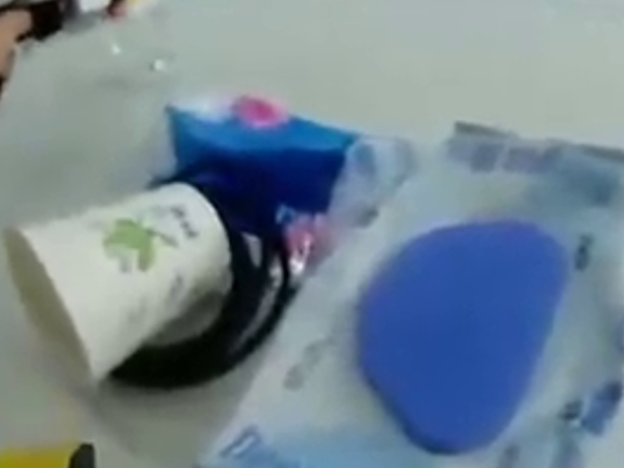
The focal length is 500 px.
farther one between the spot at (x=145, y=346) and the spot at (x=258, y=159): the spot at (x=258, y=159)
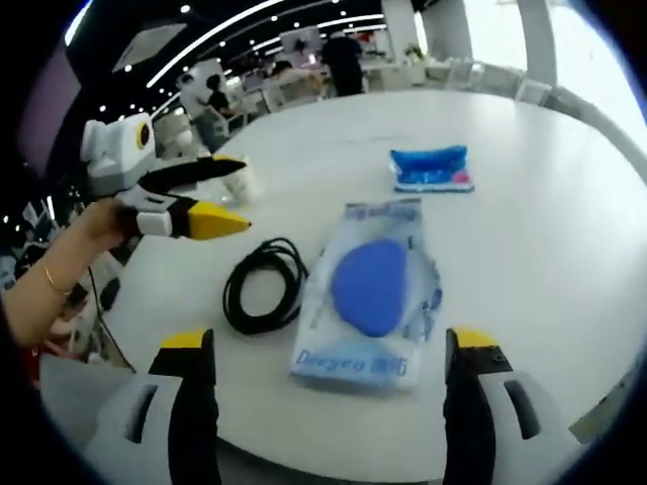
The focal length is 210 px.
farther one between the spot at (x=303, y=230) and the spot at (x=169, y=352): the spot at (x=303, y=230)
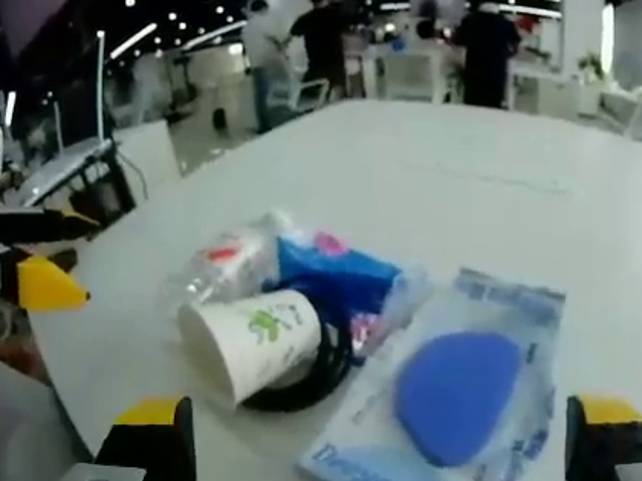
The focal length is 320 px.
farther one between the spot at (x=181, y=19) and the spot at (x=506, y=77): the spot at (x=181, y=19)
